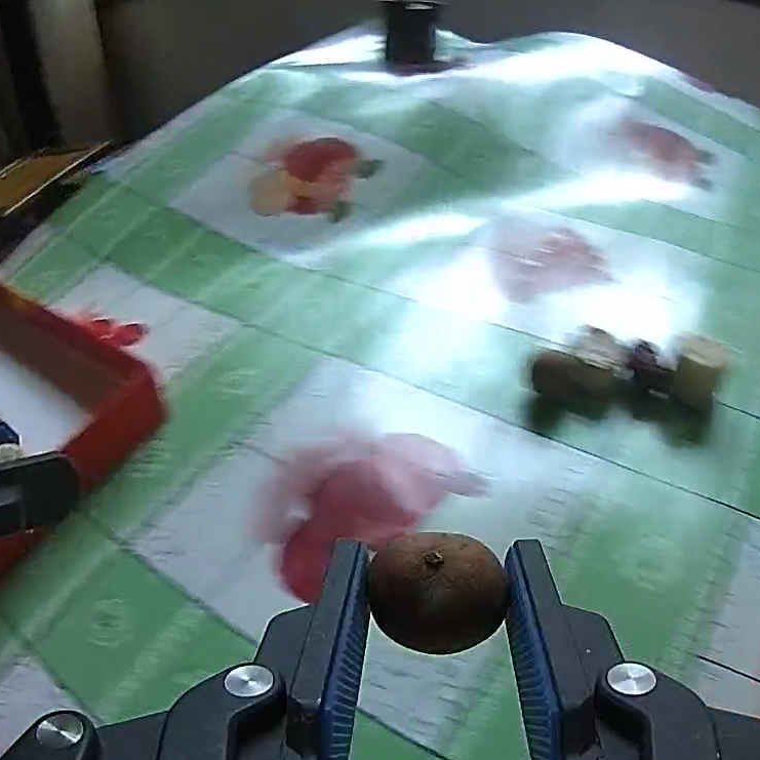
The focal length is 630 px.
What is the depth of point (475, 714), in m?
0.180
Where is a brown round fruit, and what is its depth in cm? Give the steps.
Position in the image: (439, 591)
Edges: (437, 532), (437, 653)
Size in pixels = 653 − 532 = 121 px
Physical size ≈ 2.2 cm
Distance = focal length × physical size ÷ size in pixels = 630 × 2.2 ÷ 121 = 11.5 cm
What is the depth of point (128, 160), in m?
0.440
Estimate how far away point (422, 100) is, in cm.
46.9
